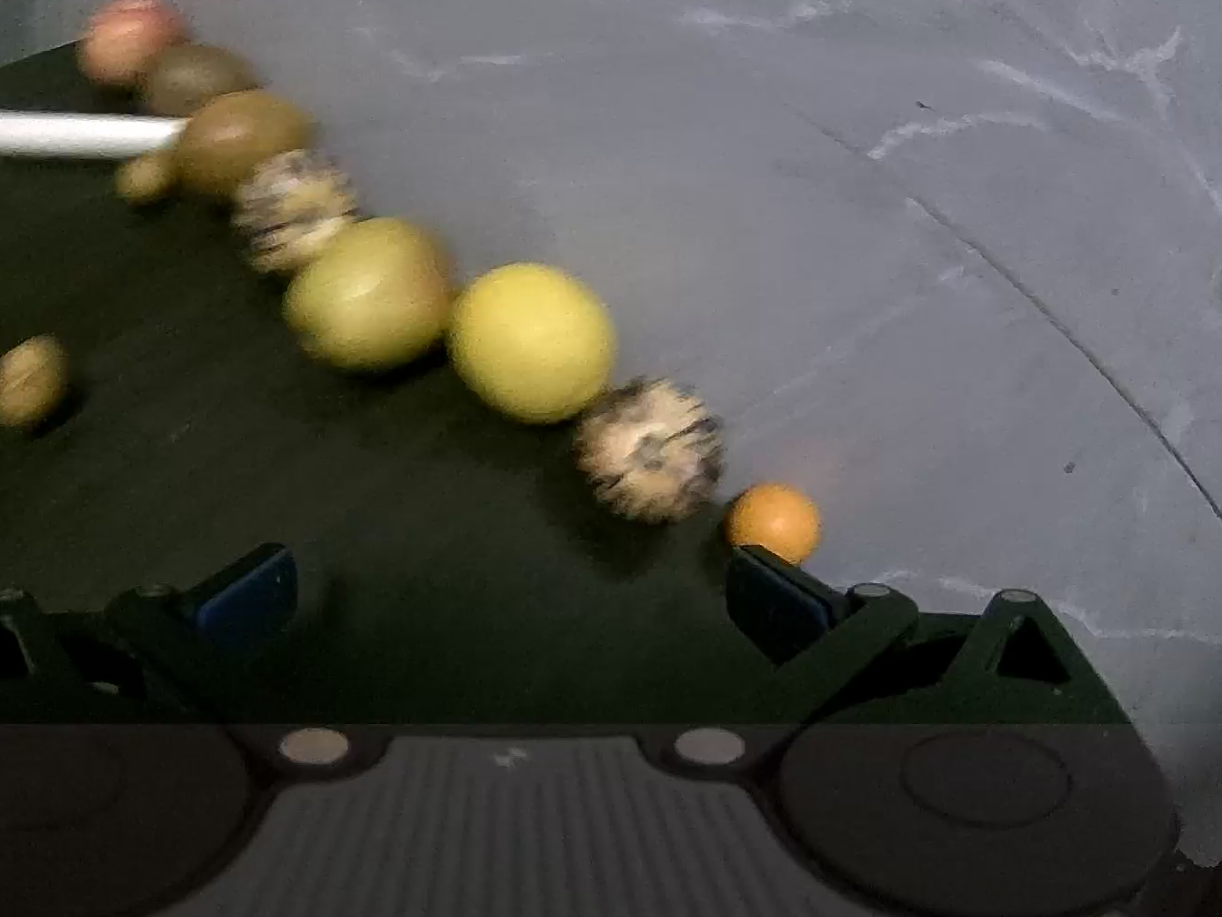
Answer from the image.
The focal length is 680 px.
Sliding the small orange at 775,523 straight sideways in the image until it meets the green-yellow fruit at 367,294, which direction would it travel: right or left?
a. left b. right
a.

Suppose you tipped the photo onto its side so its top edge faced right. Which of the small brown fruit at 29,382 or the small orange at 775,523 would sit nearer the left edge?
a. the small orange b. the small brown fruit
a.

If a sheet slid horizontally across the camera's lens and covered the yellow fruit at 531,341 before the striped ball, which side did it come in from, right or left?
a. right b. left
a.

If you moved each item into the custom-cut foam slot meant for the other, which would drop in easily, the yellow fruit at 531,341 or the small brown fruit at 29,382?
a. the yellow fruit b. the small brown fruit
b.

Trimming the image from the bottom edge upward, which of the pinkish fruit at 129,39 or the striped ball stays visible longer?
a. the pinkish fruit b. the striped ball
a.

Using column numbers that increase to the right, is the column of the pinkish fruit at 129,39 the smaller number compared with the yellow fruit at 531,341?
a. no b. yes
b.

